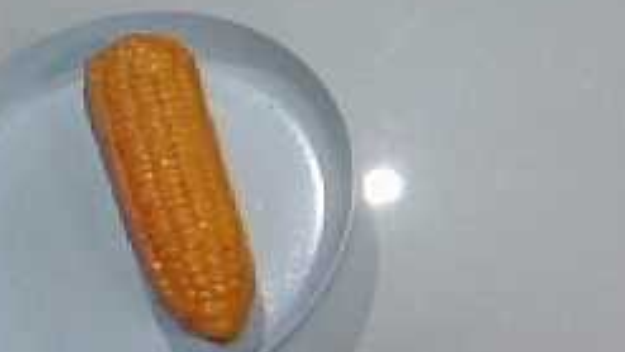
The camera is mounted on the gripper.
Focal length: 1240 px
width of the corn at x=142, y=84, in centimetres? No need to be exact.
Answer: ~4 centimetres.
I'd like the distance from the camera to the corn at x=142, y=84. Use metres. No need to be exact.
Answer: ~0.48 metres.
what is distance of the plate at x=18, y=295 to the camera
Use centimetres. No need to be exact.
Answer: ~49 centimetres.
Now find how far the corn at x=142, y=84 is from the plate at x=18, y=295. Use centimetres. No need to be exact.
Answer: ~10 centimetres.
